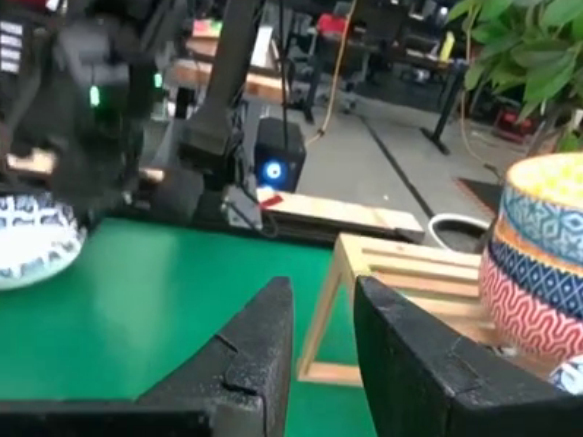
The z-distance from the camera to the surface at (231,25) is 0.586 m.
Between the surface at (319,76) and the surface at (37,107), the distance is 4.923 m.
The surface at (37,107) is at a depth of 0.348 m.
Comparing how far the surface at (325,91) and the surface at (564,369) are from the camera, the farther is the surface at (325,91).
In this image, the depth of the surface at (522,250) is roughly 0.291 m.
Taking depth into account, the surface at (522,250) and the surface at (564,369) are 0.084 m apart.
